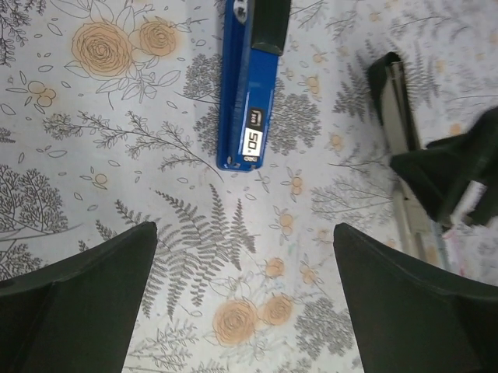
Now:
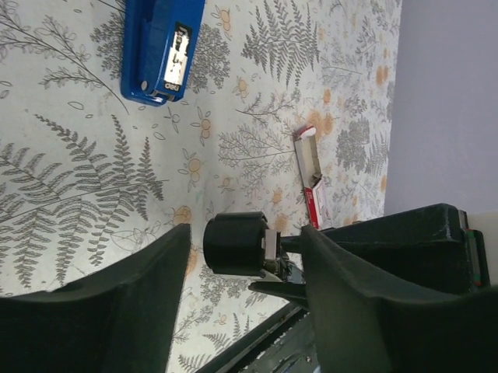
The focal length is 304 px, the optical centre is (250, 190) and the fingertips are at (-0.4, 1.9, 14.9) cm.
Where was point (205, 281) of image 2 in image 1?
[301, 332]
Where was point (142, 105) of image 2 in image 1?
[234, 173]
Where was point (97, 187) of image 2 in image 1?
[198, 242]
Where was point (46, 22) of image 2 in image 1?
[163, 125]
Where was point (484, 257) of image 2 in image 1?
out of view
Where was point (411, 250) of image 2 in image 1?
out of view
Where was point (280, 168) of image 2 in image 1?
[390, 217]
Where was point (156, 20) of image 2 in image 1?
[236, 107]
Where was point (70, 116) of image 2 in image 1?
[178, 188]
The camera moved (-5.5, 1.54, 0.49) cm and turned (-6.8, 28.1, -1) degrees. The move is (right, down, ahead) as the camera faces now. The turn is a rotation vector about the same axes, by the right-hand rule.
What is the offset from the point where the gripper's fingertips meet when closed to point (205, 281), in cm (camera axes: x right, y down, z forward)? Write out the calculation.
Match in image 1: (301, 332)
Lens distortion: small
Corrected for the turn = (301, 332) rotated by (6.8, -28.1, 1) degrees = (147, 294)
Parallax in x = 147 − 205 = -58 px
Pixels from centre = 147 − 250 = -103 px
Depth = (focal length × move right − pixels from centre × move ahead) / parallax = (304 × (-5.5) − (-103) × 0.49) / (-58) = (-1672 − (-50.47)) / (-58) = -1621.53 / (-58) = 28.0 cm
Right of the camera = (x − centre x) × depth / focal length = (205 − 250) × 28.0 / 304 = -4.1 cm
Down from the camera = (y − centre y) × depth / focal length = (281 − 190) × 28.0 / 304 = 8.4 cm
From the fingertips = (right, down, depth) − fingertips = (-4.1, 8.4, 28.0) − (-0.4, 1.9, 14.9) = (-3.7, 6.5, 13.1) cm
Would closing now pinch that exact spot? no
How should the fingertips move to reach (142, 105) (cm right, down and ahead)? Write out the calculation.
Match in image 1: (234, 173)
Lens distortion: small
Corrected for the turn = (234, 173) rotated by (6.8, -28.1, 1) degrees = (65, 128)
Parallax in x = 65 − 142 = -77 px
Pixels from centre = 65 − 250 = -185 px
Depth = (focal length × move right − pixels from centre × move ahead) / parallax = (304 × (-5.5) − (-185) × 0.49) / (-77) = (-1672 − (-90.65)) / (-77) = -1581.35 / (-77) = 20.5 cm
Right of the camera = (x − centre x) × depth / focal length = (142 − 250) × 20.5 / 304 = -7.3 cm
Down from the camera = (y − centre y) × depth / focal length = (105 − 190) × 20.5 / 304 = -5.7 cm
From the fingertips = (right, down, depth) − fingertips = (-7.3, -5.7, 20.5) − (-0.4, 1.9, 14.9) = (-6.9, -7.6, 5.6) cm
Would closing now pinch that exact spot? no
